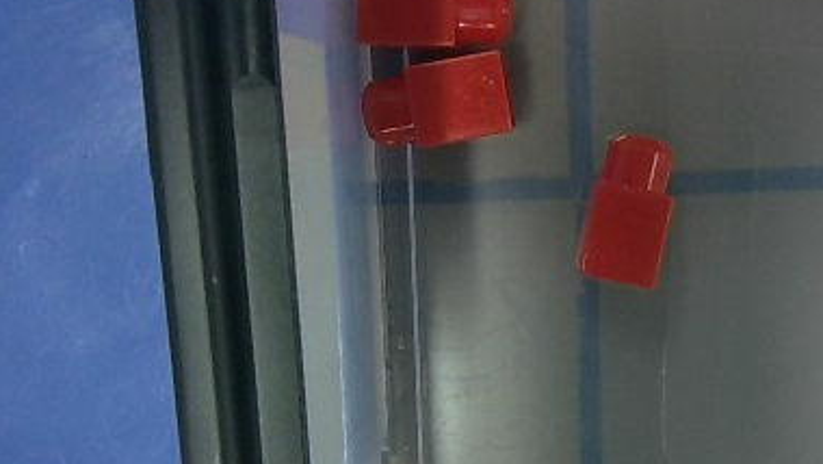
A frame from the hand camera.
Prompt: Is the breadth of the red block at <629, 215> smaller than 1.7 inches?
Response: Yes.

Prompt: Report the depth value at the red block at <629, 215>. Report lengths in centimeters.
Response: 39 centimeters.

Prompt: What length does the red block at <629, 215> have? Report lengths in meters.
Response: 0.06 meters.

